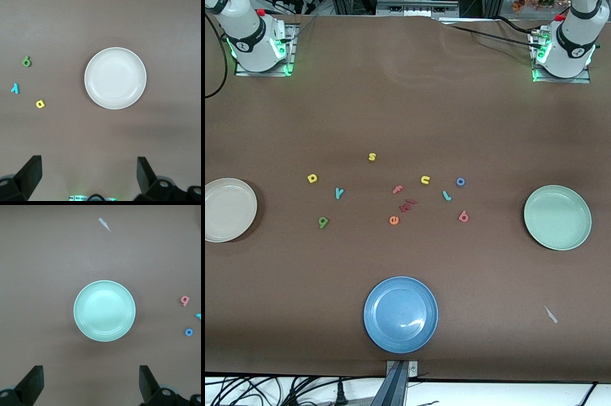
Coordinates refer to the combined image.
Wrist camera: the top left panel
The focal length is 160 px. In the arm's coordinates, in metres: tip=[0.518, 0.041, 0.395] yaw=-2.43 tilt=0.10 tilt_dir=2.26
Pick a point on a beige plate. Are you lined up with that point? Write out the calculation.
Beige plate: pixel (115, 78)
Spot straight below the gripper: (97, 94)
Error right in the picture ≈ 0.060 m
Error up in the picture ≈ 0.051 m
Picture right, in the arm's axes = (cos(yaw), sin(yaw)) = (cos(-2.43), sin(-2.43)) = (-0.757, -0.653)
Picture up, in the arm's axes = (-sin(yaw), cos(yaw)) = (0.653, -0.757)
Move = error right · picture right + error up · picture up = 0.060 · (-0.757, -0.653) + 0.051 · (0.653, -0.757) = (-0.012, -0.078) m
Goal = tip + move = (0.518, 0.041) + (-0.012, -0.078) = (0.506, -0.037) m
Length of the move = √((-0.012)² + (-0.078)²) = 0.079 m
Lined up (within 0.02 m)? 0.079 ≥ 0.02, so no
